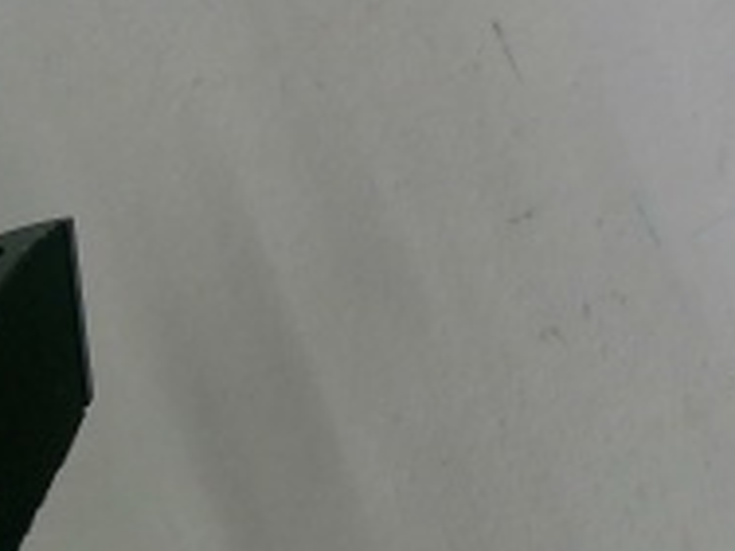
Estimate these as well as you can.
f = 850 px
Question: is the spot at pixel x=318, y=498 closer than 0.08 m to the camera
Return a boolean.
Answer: false

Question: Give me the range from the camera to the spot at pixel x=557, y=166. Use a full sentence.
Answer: The spot at pixel x=557, y=166 is at a depth of 0.202 m.

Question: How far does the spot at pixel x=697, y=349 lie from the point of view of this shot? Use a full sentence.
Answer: The scene depth at the spot at pixel x=697, y=349 is 0.207 m.

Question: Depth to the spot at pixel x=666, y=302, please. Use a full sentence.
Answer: The z-distance from the camera to the spot at pixel x=666, y=302 is 0.206 m.

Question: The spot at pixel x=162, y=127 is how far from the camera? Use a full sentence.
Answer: From where the picture was taken, the spot at pixel x=162, y=127 is about 0.184 m away.

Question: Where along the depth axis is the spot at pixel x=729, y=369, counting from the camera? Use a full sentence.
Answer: In camera coordinates, the spot at pixel x=729, y=369 has a depth of 0.208 m.

